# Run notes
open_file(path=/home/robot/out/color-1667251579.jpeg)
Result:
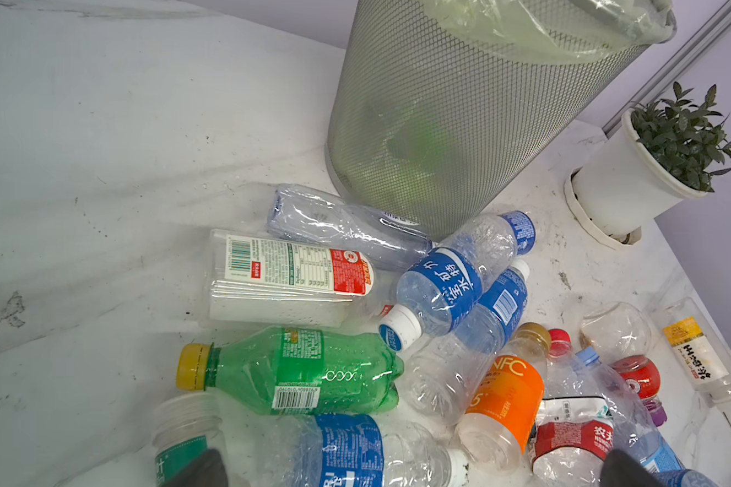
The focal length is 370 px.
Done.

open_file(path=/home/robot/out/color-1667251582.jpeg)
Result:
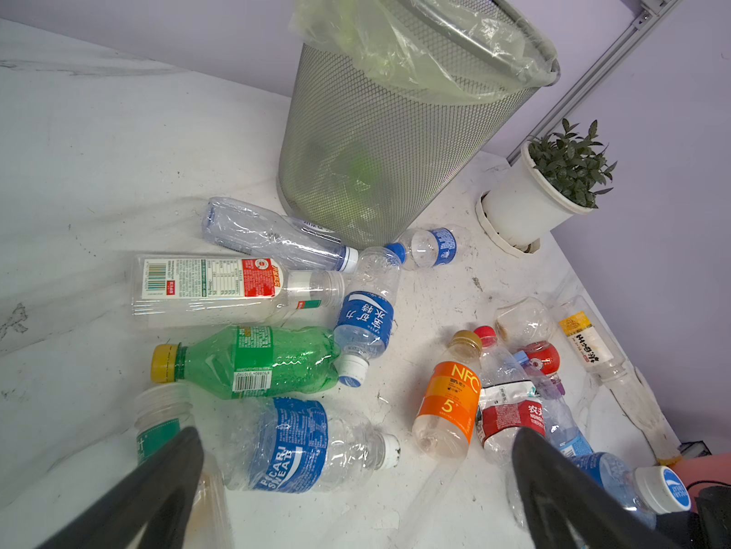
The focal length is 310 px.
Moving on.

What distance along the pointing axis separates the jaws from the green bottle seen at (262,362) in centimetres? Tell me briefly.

Around 14.6 centimeters forward.

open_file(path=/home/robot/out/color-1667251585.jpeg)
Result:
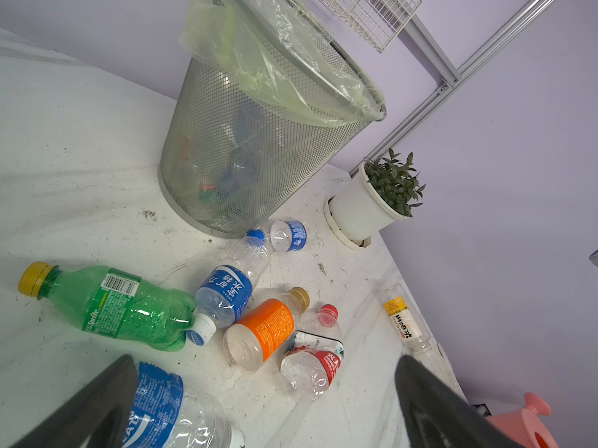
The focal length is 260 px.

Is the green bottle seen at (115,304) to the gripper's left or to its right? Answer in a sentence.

The answer is left.

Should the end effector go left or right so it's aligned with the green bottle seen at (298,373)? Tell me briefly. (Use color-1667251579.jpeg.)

Looks like left.

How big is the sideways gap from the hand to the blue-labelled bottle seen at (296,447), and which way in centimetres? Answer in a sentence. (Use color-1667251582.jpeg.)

It comes to 4.9 centimeters to the left.

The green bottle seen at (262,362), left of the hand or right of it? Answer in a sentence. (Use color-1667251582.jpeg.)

That's left.

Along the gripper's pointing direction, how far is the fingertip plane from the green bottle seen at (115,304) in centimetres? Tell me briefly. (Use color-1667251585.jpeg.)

12.9 centimeters forward.

